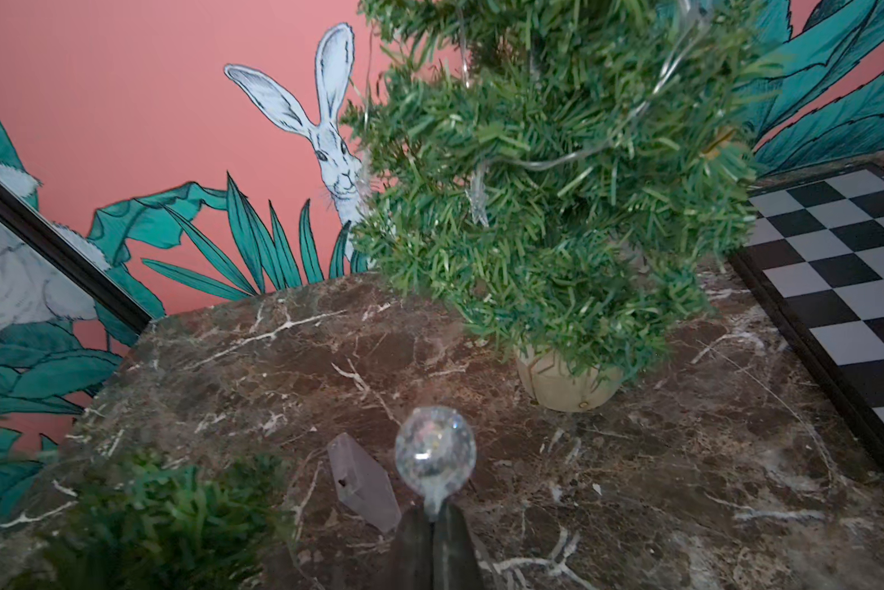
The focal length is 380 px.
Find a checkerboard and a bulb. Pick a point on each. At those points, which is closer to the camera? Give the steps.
Checkerboard: pixel (853, 263), depth: about 30.7 cm
Bulb: pixel (444, 425), depth: about 8.8 cm
Comparison: 8.8 < 30.7
Closer: bulb
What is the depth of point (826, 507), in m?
0.239
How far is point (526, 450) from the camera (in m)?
0.327
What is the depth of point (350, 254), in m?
0.620
